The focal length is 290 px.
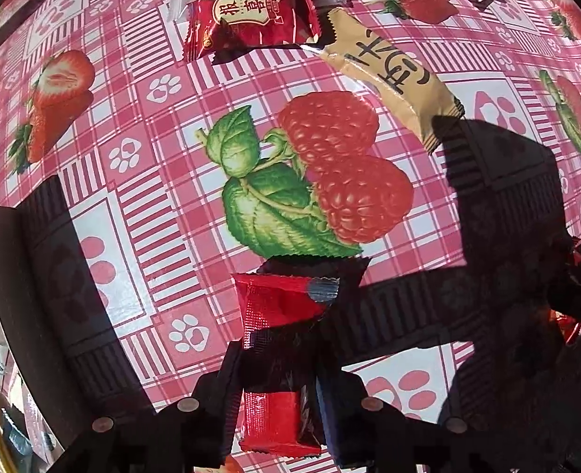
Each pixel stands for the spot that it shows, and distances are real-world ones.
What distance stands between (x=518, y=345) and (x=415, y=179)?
0.394 feet

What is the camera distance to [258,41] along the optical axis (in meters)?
0.123

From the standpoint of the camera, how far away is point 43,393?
3.34 inches

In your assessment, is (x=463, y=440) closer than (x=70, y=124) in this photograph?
Yes

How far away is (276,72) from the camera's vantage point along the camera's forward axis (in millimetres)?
130

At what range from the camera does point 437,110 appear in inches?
4.89

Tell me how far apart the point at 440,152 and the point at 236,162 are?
0.102 m

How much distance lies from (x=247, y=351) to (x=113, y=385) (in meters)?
0.086

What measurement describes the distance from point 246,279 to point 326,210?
47 mm

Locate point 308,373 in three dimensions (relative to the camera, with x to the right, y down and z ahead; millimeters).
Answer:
(7, 51, 99)

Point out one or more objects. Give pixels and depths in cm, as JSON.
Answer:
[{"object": "tan snack bar", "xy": [393, 84], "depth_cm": 11.8}, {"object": "strawberry tablecloth", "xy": [173, 191], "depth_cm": 12.4}, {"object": "long red snack bar", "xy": [279, 324], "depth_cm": 10.3}]

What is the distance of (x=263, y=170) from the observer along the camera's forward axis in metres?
0.126

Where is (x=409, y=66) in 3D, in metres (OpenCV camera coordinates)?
(0.059, -0.087, 0.117)

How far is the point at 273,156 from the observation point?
0.127 m

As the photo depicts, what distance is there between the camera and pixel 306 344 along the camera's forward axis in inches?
4.01

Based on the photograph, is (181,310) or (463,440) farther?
(181,310)

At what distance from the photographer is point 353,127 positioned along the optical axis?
0.129 meters
